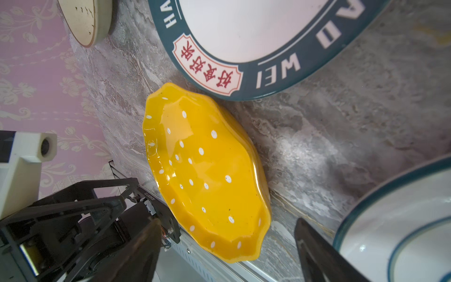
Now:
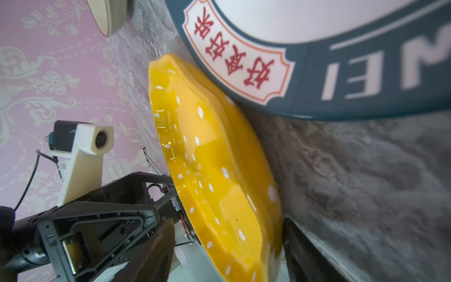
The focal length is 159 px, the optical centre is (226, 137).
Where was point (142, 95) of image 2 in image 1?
[115, 103]
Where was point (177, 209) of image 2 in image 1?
[153, 213]
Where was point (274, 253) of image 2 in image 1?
moved
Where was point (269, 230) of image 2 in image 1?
moved
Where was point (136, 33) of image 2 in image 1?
[116, 45]
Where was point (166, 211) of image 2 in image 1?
[140, 216]
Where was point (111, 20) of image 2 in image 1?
[97, 34]
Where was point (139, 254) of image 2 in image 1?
on the gripper
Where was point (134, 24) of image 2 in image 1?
[114, 38]
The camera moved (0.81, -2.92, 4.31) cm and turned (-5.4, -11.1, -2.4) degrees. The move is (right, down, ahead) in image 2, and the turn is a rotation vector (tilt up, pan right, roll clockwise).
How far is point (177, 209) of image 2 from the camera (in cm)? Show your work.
Match in image 1: (153, 213)
Lens distortion: small, but non-square pixels can throw off triangulation
Depth ≈ 34.4 cm
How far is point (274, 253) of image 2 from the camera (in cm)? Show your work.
Match in image 1: it moved, so can't triangulate
Depth ≈ 8.0 cm
